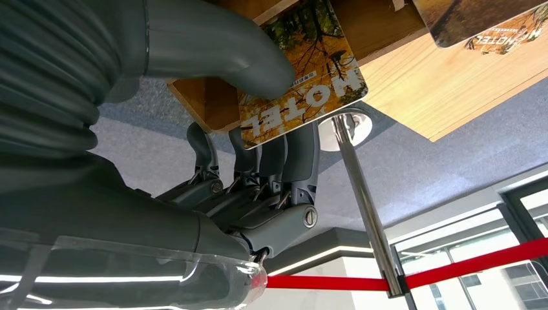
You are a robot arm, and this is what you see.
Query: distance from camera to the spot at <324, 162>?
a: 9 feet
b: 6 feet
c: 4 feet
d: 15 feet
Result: b
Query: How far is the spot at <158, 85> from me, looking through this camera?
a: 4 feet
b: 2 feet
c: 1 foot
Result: a
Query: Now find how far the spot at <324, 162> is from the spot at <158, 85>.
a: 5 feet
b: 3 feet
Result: b
